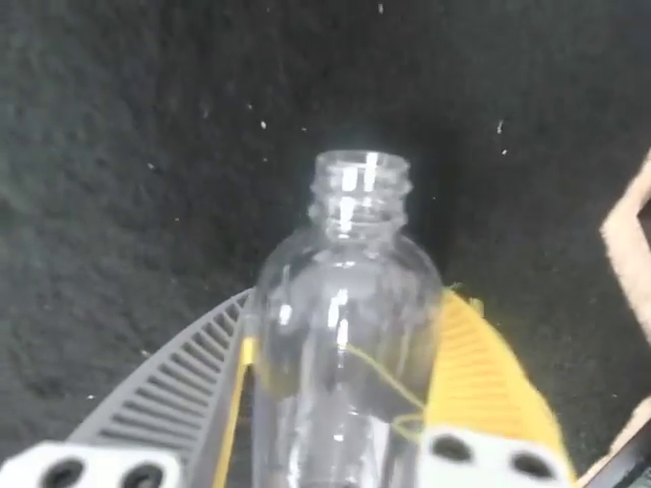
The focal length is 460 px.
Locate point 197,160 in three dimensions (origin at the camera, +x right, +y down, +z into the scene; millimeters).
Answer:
(-31, -21, 124)

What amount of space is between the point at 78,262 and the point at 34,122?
40 mm

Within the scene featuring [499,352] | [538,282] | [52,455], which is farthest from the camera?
[538,282]

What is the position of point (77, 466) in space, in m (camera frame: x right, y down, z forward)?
(-0.037, 0.035, 0.072)

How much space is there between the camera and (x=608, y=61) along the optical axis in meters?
0.112

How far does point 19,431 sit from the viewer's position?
155 millimetres

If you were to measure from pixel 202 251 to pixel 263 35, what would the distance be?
0.060 meters

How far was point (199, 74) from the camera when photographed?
0.383 feet

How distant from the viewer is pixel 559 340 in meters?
0.137

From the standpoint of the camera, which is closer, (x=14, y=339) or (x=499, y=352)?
(x=499, y=352)

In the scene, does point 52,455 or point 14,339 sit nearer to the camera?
point 52,455

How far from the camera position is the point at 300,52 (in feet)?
0.374

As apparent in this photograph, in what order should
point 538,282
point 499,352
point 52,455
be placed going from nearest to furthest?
1. point 52,455
2. point 499,352
3. point 538,282

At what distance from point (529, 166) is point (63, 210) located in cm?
12.7

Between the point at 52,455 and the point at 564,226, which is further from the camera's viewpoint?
the point at 564,226

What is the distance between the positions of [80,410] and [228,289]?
0.221ft

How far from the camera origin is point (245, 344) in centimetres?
11.1

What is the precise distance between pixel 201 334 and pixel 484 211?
3.14 inches

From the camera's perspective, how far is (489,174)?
12.2 cm

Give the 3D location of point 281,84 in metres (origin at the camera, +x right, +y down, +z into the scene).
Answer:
(-0.008, -0.039, 0.117)

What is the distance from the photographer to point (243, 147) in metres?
0.122

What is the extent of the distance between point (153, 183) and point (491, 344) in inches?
3.73

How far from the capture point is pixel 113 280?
0.136m
